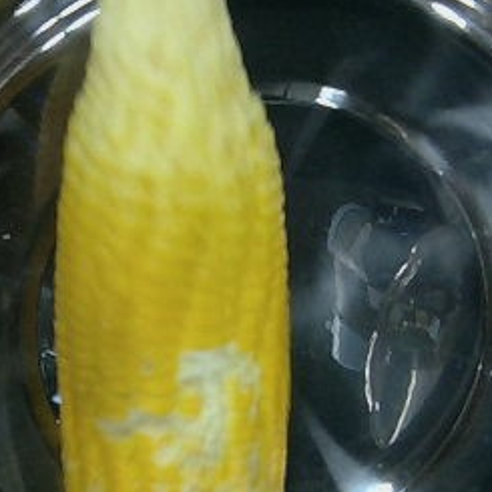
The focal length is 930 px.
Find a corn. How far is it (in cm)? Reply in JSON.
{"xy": [169, 219], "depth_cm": 17.0}
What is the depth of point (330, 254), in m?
0.264
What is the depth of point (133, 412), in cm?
18.6
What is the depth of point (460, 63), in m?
0.237
